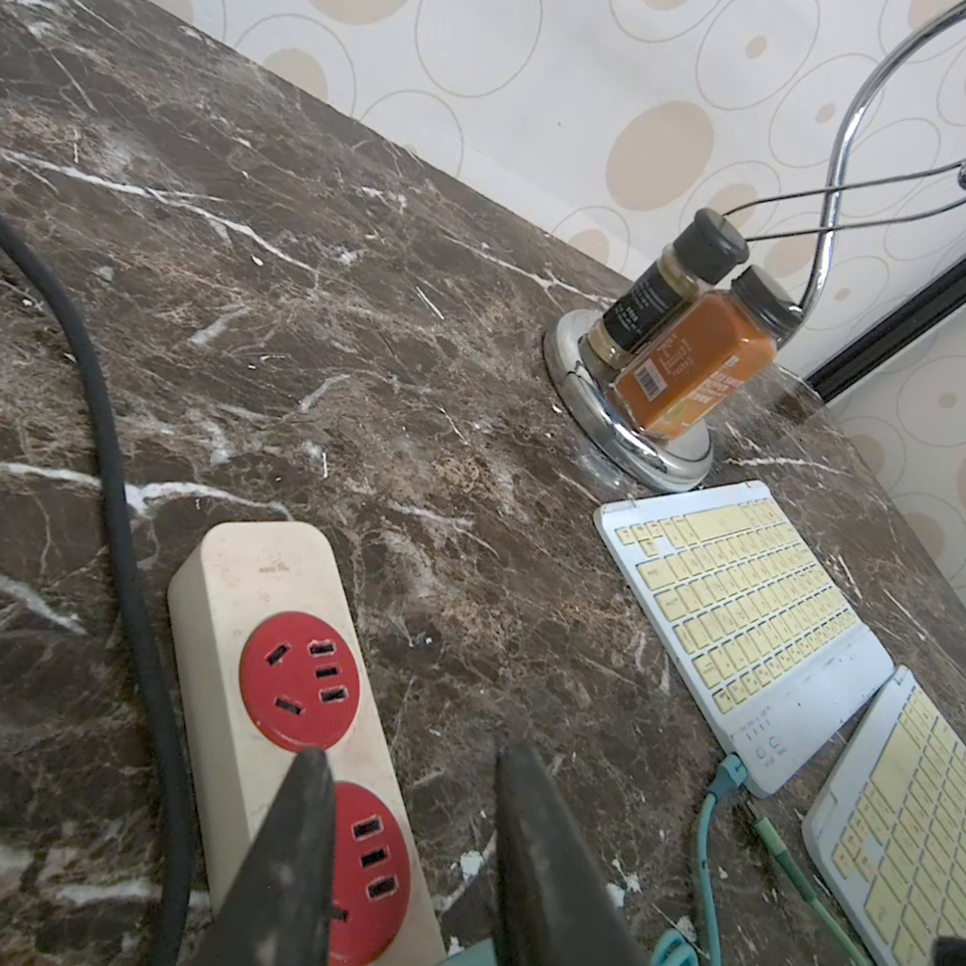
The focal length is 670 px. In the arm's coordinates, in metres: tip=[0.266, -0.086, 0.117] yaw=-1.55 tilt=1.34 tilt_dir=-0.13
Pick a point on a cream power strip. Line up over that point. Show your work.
Cream power strip: at (275, 685)
Going straight down, the gripper lands at: (157, 944)
Gap right in the image ≈ 0.010 m
Gap up in the image ≈ 0.050 m
Image right, in the arm's axes = (cos(yaw), sin(yaw)) = (cos(-1.55), sin(-1.55)) = (0.021, -1.000)
Image up, in the arm's axes = (-sin(yaw), cos(yaw)) = (1.000, 0.021)
Move = gap right × image right + gap up × image up = 0.010 × (0.021, -1.000) + 0.050 × (1.000, 0.021) = (0.050, -0.009) m
Target = tip + move = (0.266, -0.086) + (0.050, -0.009) = (0.316, -0.095) m
Length of the move = √(0.050² + (-0.009)²) = 0.051 m
Lined up to begin with (within 0.02 m)? 0.051 ≥ 0.02, so no
